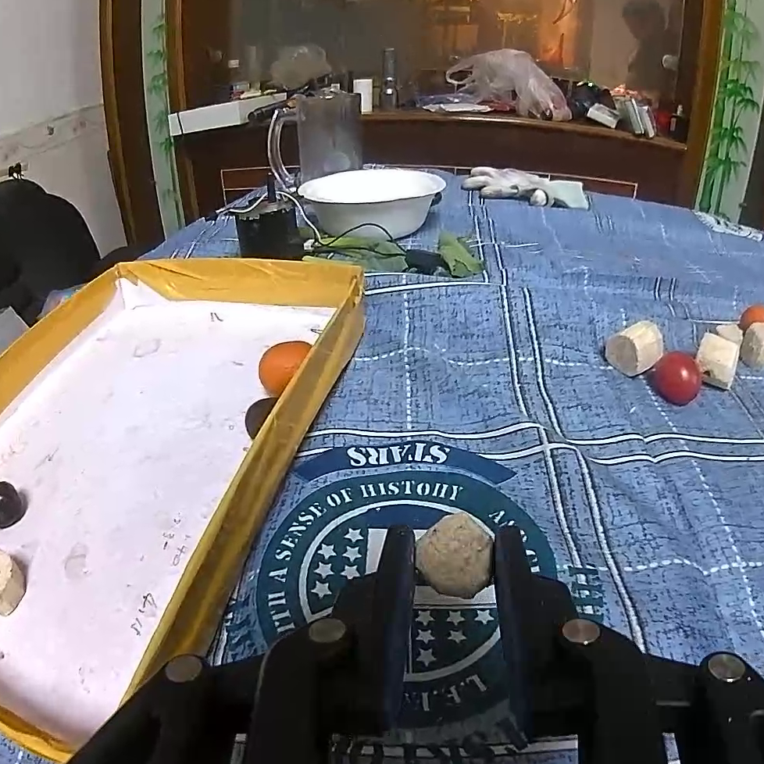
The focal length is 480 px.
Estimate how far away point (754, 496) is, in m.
0.22
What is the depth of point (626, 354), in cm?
29.1
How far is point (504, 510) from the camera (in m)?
0.21
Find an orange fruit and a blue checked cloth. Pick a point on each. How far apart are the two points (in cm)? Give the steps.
Orange fruit: pixel (283, 360), depth ≈ 24.5 cm
Blue checked cloth: pixel (755, 522), depth ≈ 20.8 cm
Offset in the image plane ≈ 25.9 cm
Depth offset = 24.5 − 20.8 = 3.7 cm
Straight-line distance = √(offset in the image plane² + depth offset²) = √(25.9² + 3.7²) = 26.2 cm
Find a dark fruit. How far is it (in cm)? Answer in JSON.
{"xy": [677, 377], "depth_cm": 27.1}
